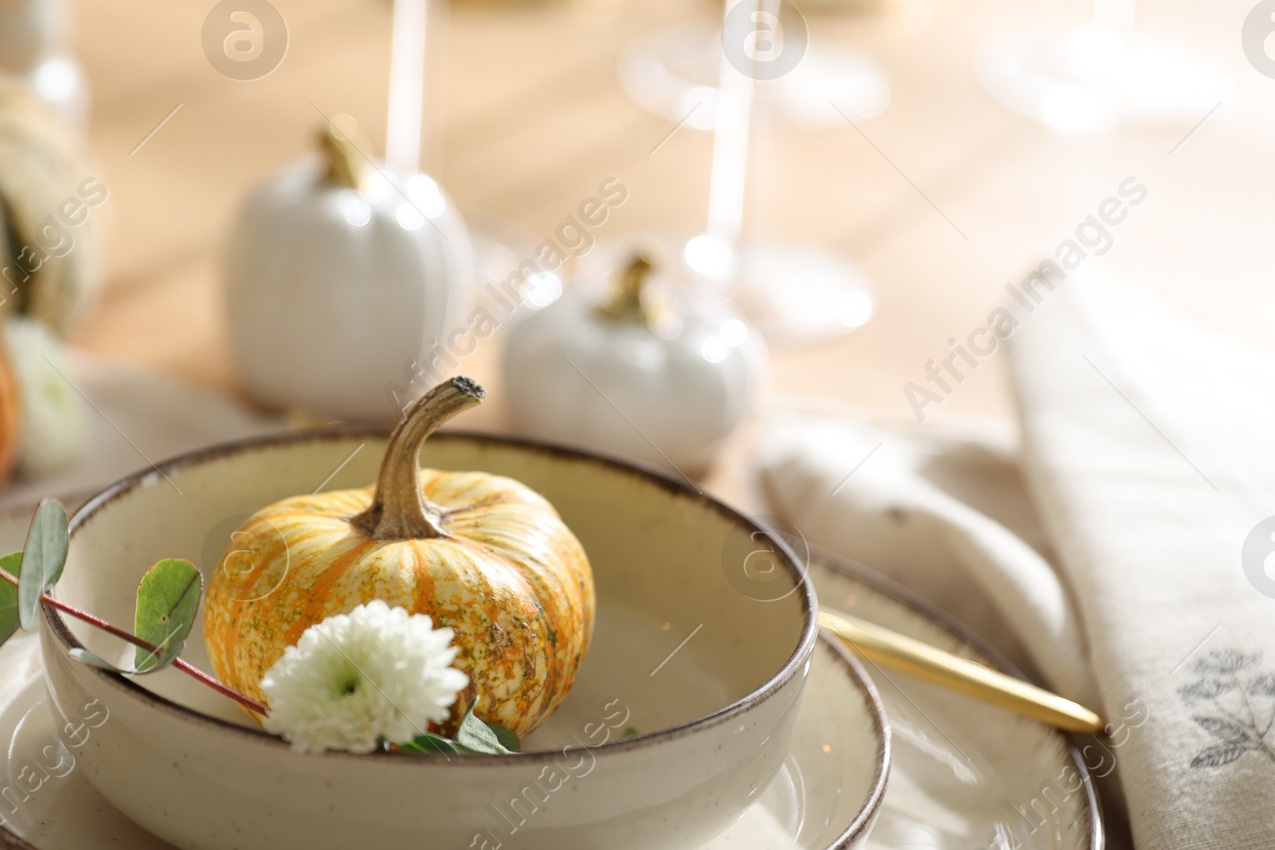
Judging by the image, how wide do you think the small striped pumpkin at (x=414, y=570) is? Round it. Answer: Around 7 cm
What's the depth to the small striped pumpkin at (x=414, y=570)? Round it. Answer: Around 68 cm
